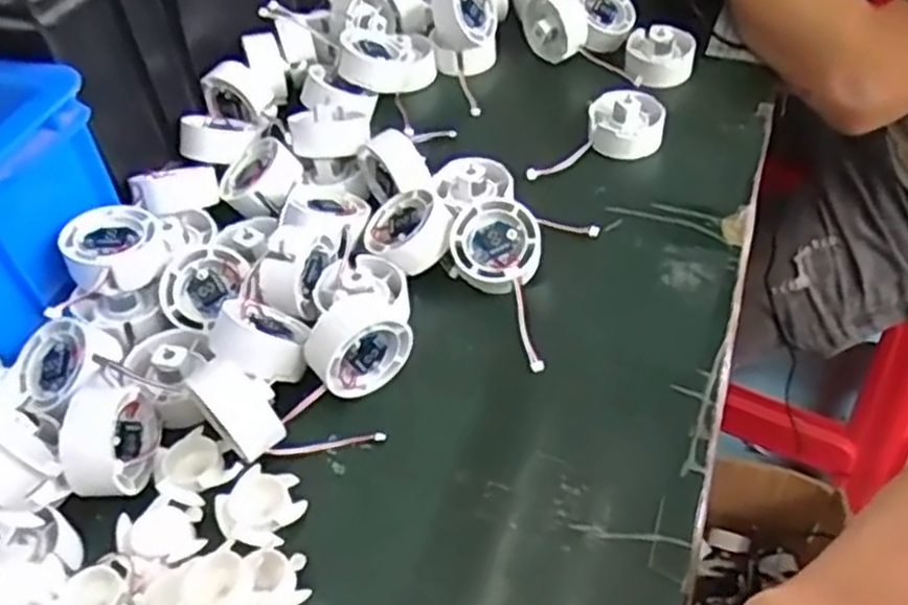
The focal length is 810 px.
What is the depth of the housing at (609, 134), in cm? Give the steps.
Edge pixels: (526, 171), (661, 144)
Physical size ≈ 10.1 cm
Size in pixels = sqrt((661 - 526)^2 + (171 - 144)^2) = 138 px
Depth = focal length * physical size / size in pixels = 810 * 10.1 / 138 = 59.3 cm
